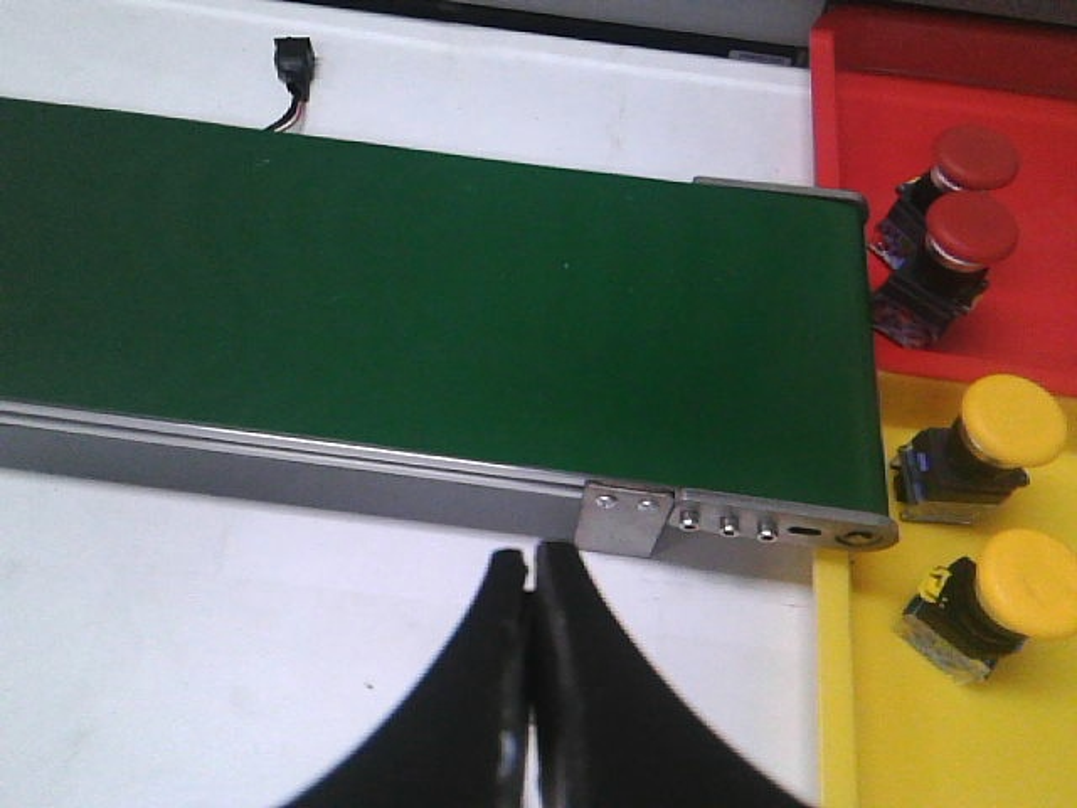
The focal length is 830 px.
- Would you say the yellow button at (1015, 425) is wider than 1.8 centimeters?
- Yep
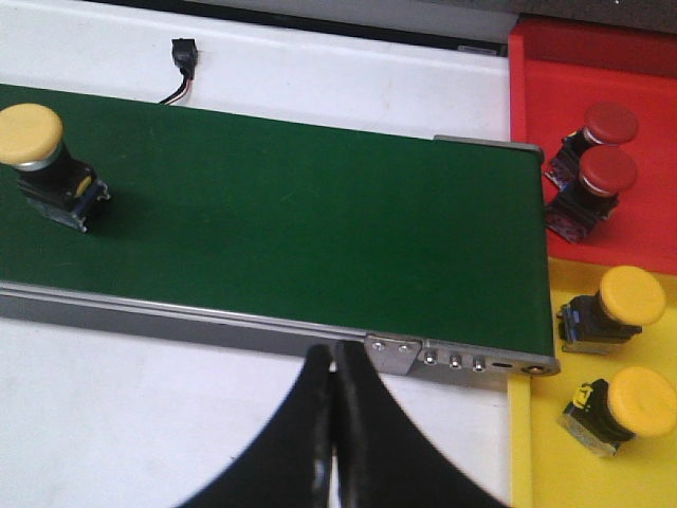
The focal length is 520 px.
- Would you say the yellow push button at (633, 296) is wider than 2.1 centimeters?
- Yep
